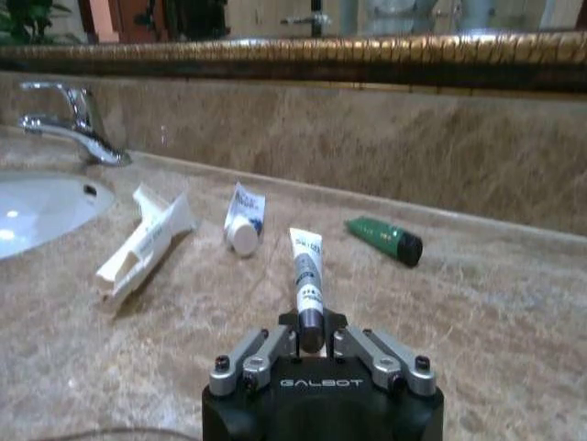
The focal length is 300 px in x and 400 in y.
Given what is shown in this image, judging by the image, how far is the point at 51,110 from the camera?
0.806m

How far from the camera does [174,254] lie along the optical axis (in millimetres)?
348

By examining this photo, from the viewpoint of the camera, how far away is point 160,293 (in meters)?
0.290

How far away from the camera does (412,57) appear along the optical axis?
1.310 feet

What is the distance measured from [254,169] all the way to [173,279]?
286 millimetres

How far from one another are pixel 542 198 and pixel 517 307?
16.7cm

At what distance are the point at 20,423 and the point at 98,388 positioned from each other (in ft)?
0.135

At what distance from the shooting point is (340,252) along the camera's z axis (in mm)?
357

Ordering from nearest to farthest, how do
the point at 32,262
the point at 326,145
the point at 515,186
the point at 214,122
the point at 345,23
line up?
the point at 32,262 < the point at 515,186 < the point at 326,145 < the point at 214,122 < the point at 345,23

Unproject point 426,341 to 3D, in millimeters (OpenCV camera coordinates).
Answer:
(108, 70, 248)

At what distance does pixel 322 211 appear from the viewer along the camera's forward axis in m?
0.442

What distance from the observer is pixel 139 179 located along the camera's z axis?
561mm

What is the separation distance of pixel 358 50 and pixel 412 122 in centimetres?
11.0

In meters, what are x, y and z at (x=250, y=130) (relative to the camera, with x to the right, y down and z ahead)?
(-0.084, -0.134, 0.547)

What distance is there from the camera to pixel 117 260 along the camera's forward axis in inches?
11.11

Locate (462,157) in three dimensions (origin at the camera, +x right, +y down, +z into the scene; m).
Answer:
(0.228, -0.073, 0.409)

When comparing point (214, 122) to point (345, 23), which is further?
point (345, 23)

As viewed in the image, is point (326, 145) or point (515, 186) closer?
point (515, 186)

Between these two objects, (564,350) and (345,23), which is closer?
(564,350)

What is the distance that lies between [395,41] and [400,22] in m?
0.792

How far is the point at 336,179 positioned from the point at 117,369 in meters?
0.367

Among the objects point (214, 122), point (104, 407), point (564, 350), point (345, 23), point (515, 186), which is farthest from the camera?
point (345, 23)

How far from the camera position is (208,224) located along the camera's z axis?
0.409 meters
